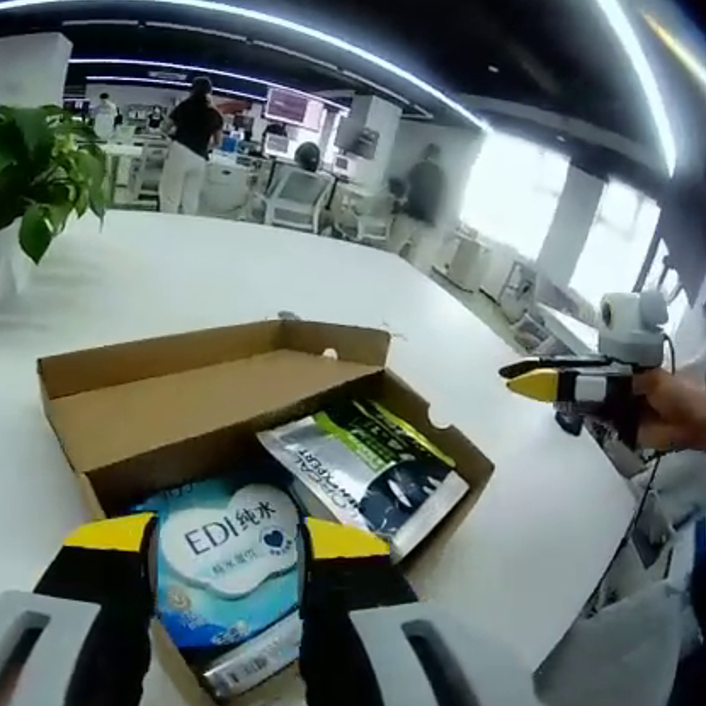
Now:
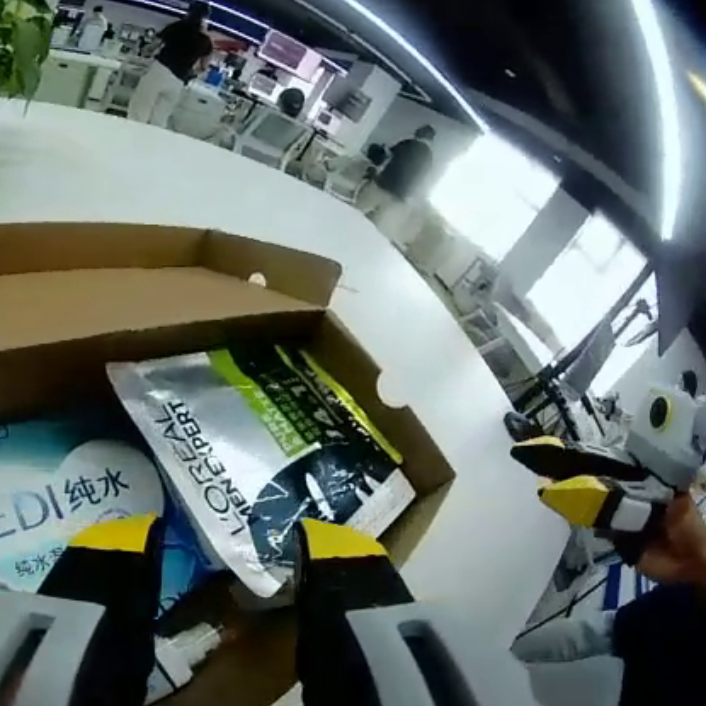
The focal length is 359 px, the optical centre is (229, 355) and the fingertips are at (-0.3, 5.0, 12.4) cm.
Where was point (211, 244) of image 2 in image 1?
[289, 331]
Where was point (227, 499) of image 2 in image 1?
[344, 500]
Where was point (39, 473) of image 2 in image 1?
[217, 510]
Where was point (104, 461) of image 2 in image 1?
[256, 497]
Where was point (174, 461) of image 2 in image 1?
[313, 483]
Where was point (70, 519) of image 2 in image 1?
[243, 535]
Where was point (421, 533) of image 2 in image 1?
[472, 506]
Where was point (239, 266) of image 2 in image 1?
[314, 345]
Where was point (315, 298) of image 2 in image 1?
[375, 361]
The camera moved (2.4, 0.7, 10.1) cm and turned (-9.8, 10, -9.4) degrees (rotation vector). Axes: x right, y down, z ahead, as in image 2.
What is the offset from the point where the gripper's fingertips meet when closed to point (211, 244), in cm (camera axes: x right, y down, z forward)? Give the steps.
In image 1: (289, 331)
Lens distortion: too large to triangulate
Depth by eye: about 33.9 cm
Right of the camera: about -1.7 cm
Down from the camera: about -10.9 cm
Offset = (right, down, depth) - fingertips = (-1.7, -10.9, 33.9) - (-0.3, 5.0, 12.4) = (-1.4, -15.9, 21.5) cm
Would closing now pinch that exact spot? no
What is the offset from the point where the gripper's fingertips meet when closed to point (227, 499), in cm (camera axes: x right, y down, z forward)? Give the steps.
In image 1: (344, 500)
Lens distortion: too large to triangulate
Depth by eye: about 13.4 cm
Right of the camera: about -0.1 cm
Down from the camera: about 5.7 cm
Offset = (right, down, depth) - fingertips = (-0.1, 5.7, 13.4) - (-0.3, 5.0, 12.4) = (0.2, 0.7, 1.0) cm
Would closing now pinch that exact spot? maybe
